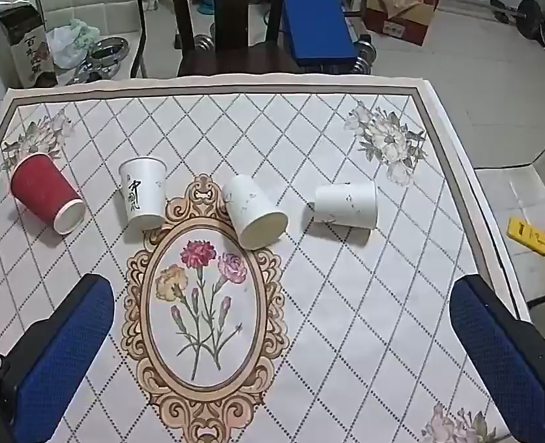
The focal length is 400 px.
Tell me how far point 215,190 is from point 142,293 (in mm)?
194

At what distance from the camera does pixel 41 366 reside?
0.237ft

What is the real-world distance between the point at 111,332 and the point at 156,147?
0.32m

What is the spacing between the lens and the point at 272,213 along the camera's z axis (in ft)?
1.71

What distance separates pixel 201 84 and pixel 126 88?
149 millimetres

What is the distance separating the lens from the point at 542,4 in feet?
7.42

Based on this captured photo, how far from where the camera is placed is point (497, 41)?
88.15 inches

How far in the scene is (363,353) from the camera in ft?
1.63

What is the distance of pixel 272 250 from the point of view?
1.865 feet

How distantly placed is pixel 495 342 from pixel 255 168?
569 mm

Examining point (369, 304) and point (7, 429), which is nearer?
point (7, 429)

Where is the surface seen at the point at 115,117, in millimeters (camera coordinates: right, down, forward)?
(-290, -184, 681)

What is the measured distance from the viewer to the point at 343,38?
167.2cm

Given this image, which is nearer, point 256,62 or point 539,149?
point 256,62

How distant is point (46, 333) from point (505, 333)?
11.0cm

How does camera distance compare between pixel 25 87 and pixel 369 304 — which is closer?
pixel 369 304

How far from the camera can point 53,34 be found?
43.16 inches

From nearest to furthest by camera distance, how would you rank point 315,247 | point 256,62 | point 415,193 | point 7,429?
point 7,429 < point 315,247 < point 415,193 < point 256,62

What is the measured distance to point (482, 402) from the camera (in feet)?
1.50

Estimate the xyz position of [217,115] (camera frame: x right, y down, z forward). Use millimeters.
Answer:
(-99, -187, 694)

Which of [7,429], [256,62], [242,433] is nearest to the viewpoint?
[7,429]

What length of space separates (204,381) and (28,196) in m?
0.36

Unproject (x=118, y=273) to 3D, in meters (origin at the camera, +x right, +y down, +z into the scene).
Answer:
(-0.215, 0.077, 0.535)
